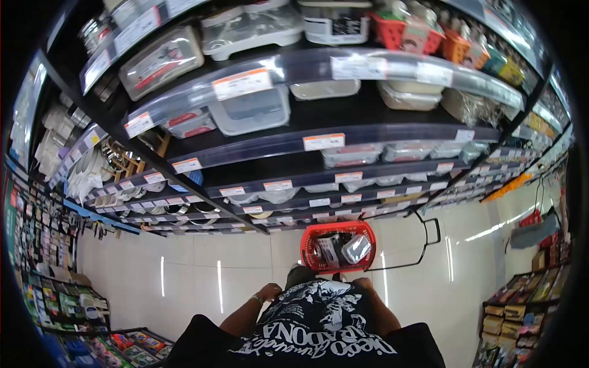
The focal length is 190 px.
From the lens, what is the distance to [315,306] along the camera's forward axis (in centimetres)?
34.6

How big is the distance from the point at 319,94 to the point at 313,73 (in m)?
0.196

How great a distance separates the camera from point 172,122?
414 mm

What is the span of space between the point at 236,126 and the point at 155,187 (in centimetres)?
60.0

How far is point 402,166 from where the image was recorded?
0.650m

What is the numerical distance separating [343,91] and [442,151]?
0.452 meters

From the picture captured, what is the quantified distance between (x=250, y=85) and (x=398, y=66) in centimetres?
24.9

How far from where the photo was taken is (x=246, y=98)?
43.3 centimetres

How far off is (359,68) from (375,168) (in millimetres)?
455

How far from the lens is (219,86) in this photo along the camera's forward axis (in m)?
0.260

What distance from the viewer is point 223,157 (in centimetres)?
47.9

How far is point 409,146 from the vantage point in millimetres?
488

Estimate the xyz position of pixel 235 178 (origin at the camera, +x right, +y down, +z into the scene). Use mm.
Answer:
(-234, -45, 758)

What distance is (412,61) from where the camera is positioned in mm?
218

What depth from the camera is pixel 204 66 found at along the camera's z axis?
0.298 meters

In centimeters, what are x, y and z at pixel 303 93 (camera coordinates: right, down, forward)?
(3.1, -24.9, 44.5)

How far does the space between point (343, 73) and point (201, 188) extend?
62.1cm

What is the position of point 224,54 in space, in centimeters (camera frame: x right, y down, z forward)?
(-13.3, -26.5, 28.3)
